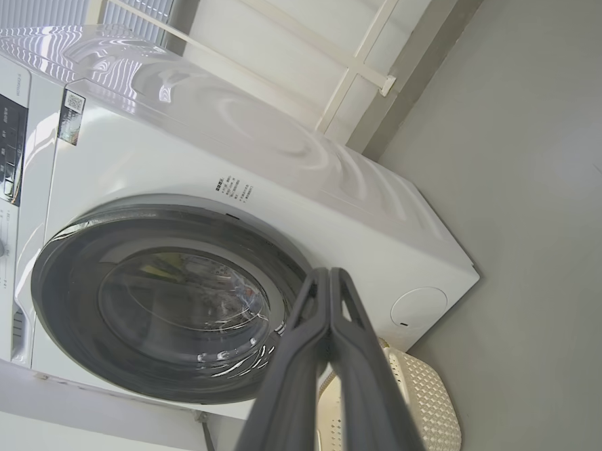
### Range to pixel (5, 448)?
Approximately 135.5 centimetres.

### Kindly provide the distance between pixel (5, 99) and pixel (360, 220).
Approximately 46.5 centimetres.

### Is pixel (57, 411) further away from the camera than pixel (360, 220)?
Yes.

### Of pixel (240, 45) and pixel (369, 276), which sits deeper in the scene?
Pixel (240, 45).

